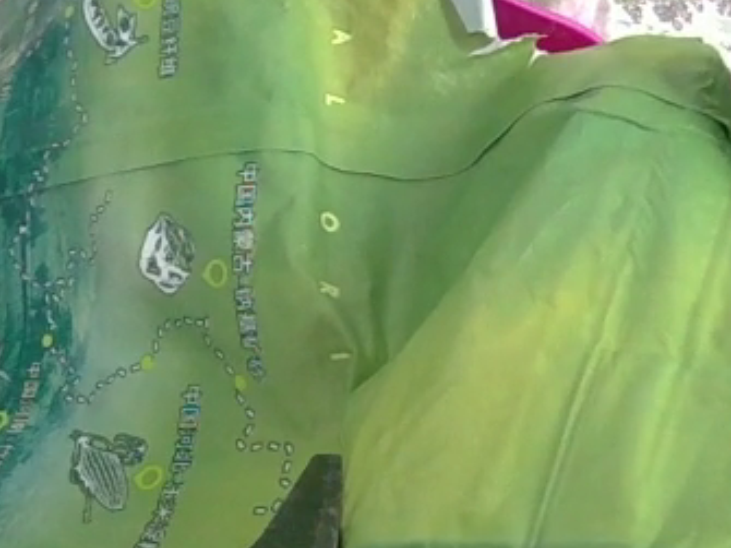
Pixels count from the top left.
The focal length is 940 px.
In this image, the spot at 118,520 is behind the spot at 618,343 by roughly 46 millimeters.
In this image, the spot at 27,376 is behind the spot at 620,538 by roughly 70 millimeters.
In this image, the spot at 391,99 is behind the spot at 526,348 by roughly 66 millimeters.
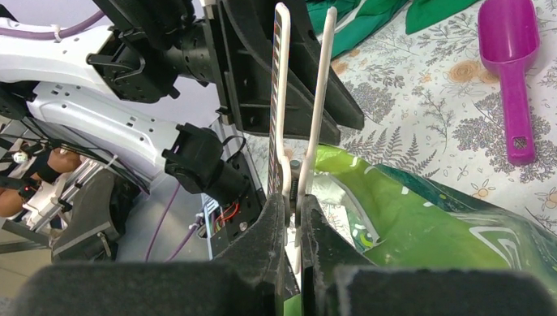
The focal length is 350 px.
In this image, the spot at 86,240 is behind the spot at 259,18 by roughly 556 millimeters.
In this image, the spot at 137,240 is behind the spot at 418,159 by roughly 350 millimeters.
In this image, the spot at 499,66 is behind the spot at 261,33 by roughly 129 millimeters.
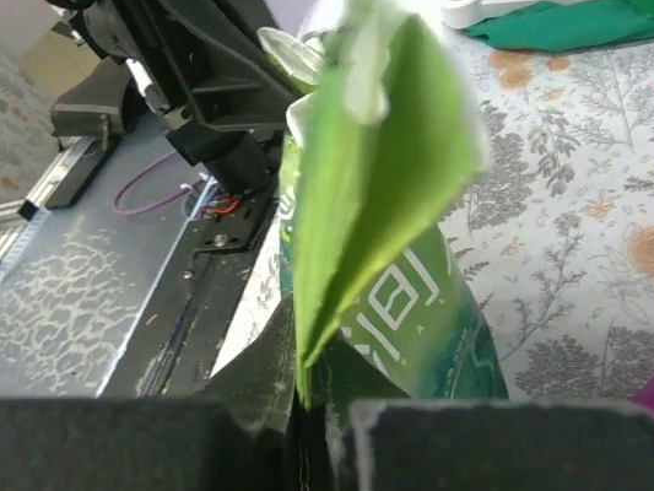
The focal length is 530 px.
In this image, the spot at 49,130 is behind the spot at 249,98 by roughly 2006 millimeters.
